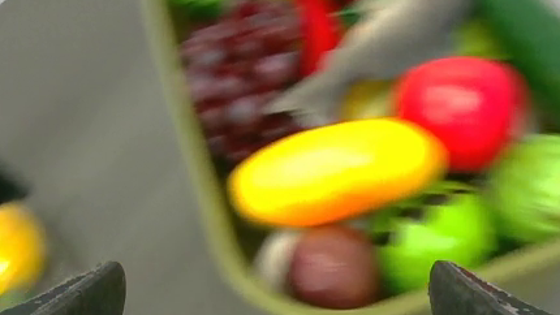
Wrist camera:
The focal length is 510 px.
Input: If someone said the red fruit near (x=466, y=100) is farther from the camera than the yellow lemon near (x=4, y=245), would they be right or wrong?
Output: wrong
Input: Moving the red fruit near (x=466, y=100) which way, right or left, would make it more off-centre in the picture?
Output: right
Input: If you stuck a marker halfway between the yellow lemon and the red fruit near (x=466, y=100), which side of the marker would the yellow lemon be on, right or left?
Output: left
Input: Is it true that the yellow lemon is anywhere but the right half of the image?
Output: yes
